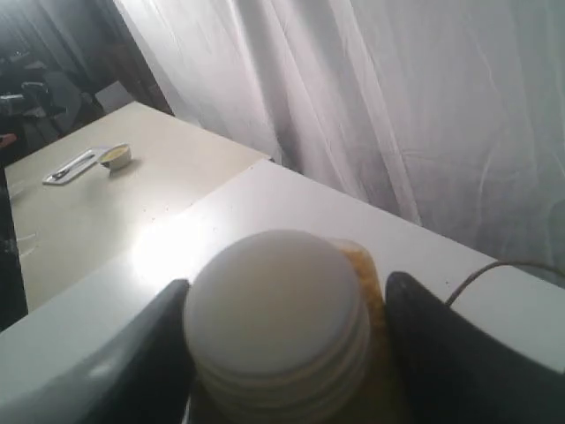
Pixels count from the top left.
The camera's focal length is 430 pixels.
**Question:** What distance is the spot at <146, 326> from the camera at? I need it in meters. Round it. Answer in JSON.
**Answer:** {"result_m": 0.09}

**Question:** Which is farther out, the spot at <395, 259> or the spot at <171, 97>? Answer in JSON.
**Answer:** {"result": "spot at <171, 97>"}

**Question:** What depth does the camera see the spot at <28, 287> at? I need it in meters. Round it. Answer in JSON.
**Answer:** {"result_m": 1.12}

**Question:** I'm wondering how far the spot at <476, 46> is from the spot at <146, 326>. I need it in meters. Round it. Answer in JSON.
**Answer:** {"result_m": 0.61}

